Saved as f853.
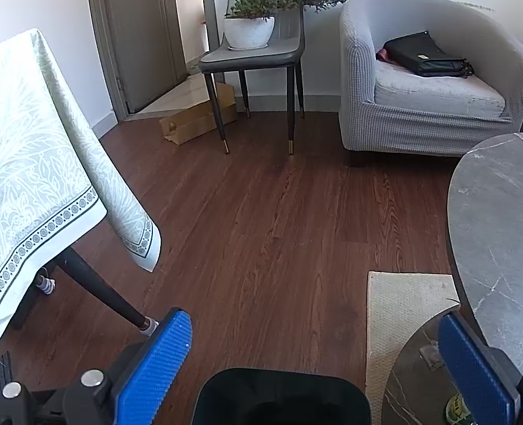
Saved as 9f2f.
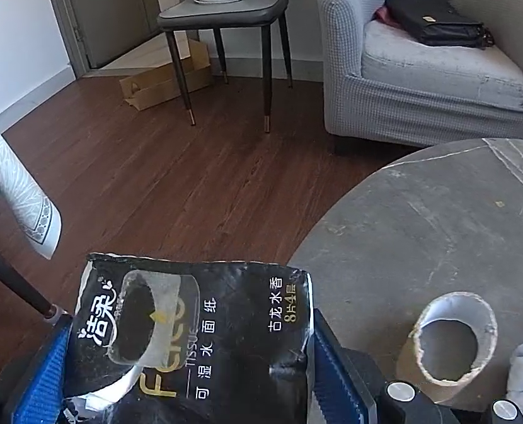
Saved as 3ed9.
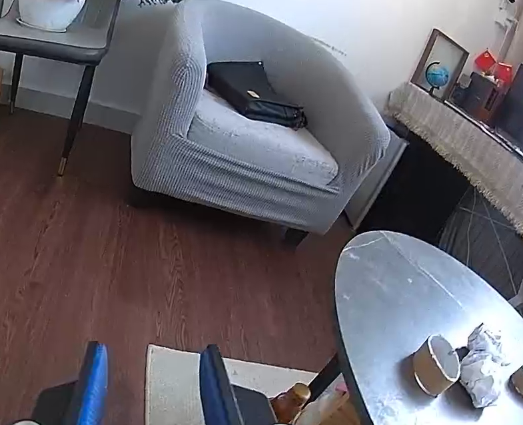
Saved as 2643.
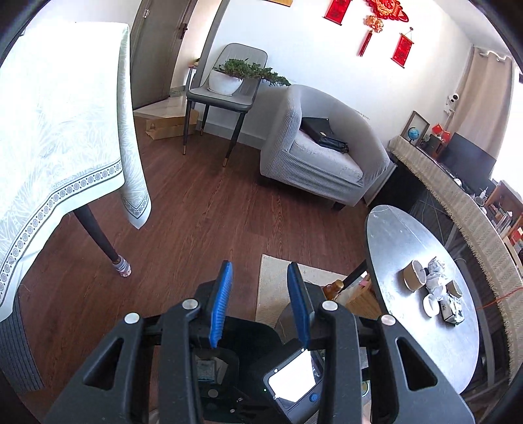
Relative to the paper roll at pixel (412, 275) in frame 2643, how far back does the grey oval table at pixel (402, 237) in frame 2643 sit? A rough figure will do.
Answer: 0.11 meters
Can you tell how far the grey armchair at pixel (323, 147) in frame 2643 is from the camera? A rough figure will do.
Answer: 1.13 meters
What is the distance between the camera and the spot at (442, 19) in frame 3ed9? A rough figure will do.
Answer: 1.64 meters
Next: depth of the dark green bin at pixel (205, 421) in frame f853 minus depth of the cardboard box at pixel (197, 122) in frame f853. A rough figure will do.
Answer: -1.21 meters
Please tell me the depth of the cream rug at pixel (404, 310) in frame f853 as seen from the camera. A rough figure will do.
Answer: 0.70 meters
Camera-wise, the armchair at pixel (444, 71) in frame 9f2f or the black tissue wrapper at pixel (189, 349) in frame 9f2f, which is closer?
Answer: The black tissue wrapper
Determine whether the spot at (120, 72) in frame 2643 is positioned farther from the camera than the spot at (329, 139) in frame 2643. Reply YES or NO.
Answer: NO
